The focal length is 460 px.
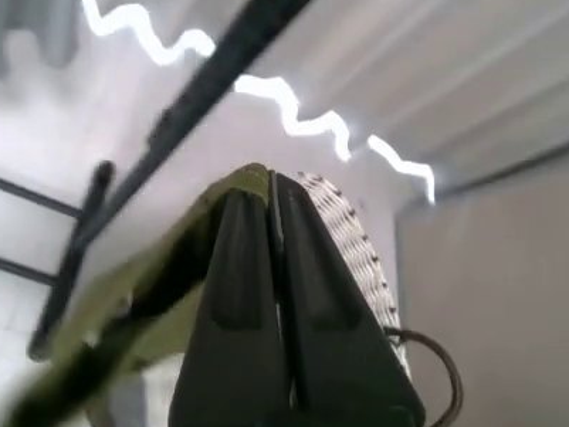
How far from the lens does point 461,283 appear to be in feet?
4.008

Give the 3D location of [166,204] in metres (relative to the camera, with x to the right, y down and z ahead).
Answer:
(-0.259, -0.019, 0.983)

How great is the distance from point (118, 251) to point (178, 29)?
21.31 inches

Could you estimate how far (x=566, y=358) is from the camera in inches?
39.15

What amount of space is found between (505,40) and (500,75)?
12.1 cm

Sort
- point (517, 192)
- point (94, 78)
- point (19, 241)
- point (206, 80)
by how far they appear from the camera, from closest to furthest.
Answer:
point (206, 80) → point (19, 241) → point (94, 78) → point (517, 192)

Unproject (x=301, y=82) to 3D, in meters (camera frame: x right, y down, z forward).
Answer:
(0.043, -0.355, 1.249)

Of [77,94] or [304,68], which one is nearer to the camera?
[77,94]

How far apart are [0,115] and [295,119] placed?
2.486 feet

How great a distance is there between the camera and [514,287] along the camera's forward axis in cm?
112.2

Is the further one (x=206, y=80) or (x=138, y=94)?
(x=138, y=94)

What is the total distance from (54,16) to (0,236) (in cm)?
43.6

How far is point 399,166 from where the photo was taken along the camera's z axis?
1.525 m

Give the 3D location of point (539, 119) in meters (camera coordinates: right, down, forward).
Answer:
(0.674, -0.251, 1.296)

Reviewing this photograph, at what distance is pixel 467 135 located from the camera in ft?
4.517

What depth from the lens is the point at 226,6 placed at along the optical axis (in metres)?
1.033

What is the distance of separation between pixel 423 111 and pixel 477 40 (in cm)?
24.9

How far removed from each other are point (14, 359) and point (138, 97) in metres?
0.609

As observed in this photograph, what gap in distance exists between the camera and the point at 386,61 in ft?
3.696

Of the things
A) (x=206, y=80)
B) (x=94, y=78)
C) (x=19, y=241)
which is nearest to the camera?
(x=206, y=80)

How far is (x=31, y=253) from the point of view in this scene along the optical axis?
0.790 metres

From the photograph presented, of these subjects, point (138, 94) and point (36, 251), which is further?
point (138, 94)

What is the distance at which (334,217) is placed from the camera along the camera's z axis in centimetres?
71.0
